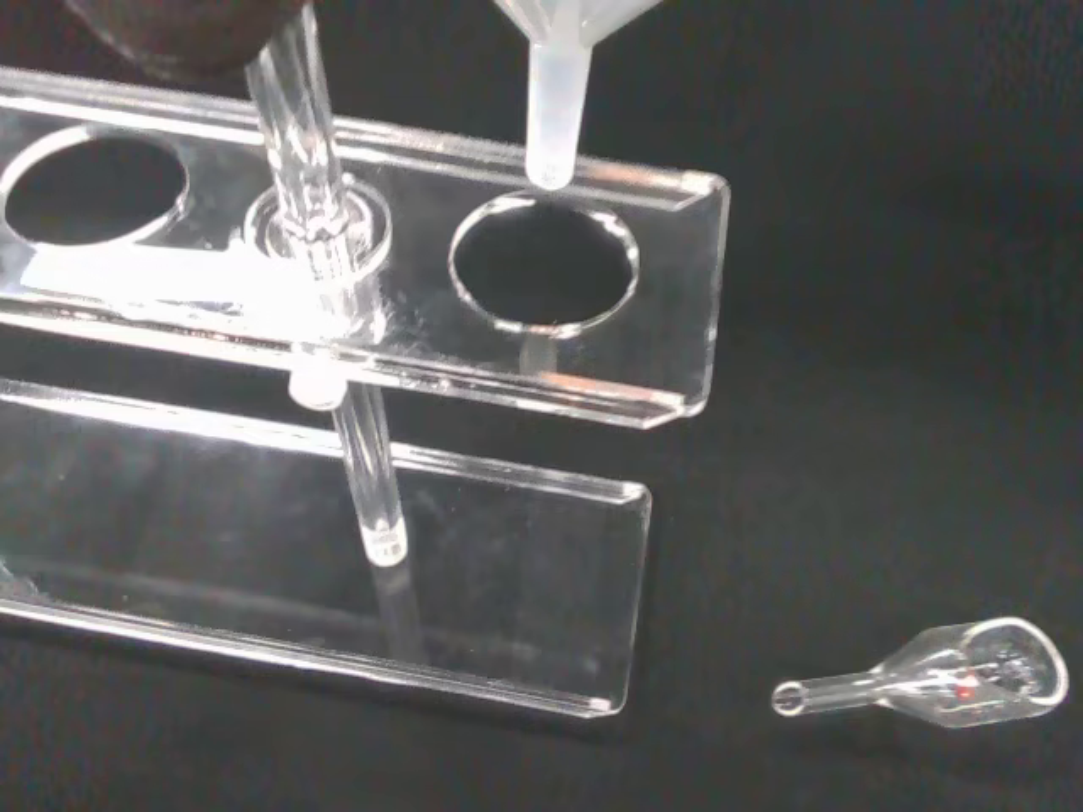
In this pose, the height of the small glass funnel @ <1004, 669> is 3 centimeters.
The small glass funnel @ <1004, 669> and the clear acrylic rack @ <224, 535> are 30 centimeters apart.
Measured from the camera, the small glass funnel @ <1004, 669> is 37 centimeters away.
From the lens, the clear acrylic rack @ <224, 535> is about 41 centimeters away.
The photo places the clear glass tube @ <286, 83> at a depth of 22 centimeters.
